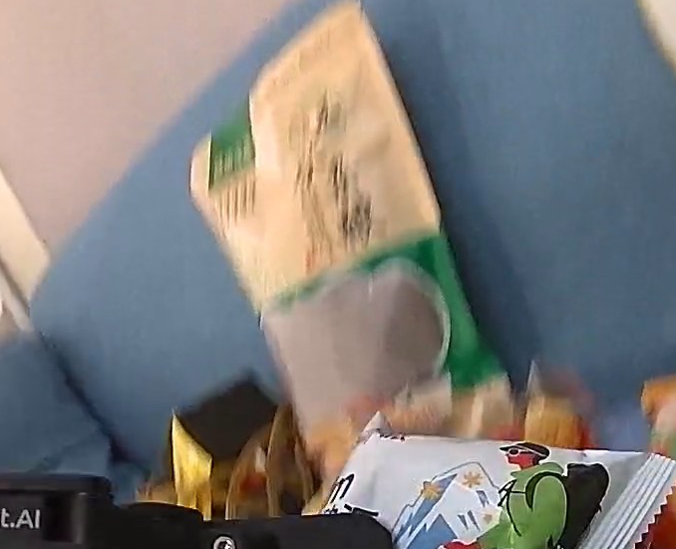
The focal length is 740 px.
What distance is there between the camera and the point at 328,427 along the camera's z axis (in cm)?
43.5

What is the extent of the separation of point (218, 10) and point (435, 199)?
32.4 cm

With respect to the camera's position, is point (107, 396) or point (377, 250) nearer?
point (377, 250)

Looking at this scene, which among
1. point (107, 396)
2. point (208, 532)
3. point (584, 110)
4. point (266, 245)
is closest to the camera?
point (208, 532)

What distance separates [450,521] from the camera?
0.149 m

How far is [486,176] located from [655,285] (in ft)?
0.370

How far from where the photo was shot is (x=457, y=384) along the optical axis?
400 mm

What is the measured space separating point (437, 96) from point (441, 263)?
0.334 feet

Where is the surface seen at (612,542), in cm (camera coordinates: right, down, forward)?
(5.4, 5.3, 13.4)

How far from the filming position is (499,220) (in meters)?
0.409

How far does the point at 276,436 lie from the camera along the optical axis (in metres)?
0.478

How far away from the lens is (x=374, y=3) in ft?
1.486

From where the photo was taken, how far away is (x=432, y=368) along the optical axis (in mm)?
403

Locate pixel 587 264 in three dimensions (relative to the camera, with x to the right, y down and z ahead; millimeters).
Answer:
(131, -7, 380)

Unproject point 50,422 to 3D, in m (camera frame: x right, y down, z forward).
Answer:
(-0.302, 0.137, 0.719)

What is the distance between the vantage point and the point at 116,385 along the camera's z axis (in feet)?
2.394

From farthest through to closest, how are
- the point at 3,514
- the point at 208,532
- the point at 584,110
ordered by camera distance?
the point at 584,110, the point at 208,532, the point at 3,514

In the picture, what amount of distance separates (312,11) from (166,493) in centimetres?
34.1

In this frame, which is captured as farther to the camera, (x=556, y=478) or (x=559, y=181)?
(x=559, y=181)

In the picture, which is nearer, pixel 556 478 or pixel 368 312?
pixel 556 478

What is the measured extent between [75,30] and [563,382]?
24.89 inches

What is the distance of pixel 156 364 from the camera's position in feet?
2.213

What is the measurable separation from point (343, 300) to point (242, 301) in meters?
0.175
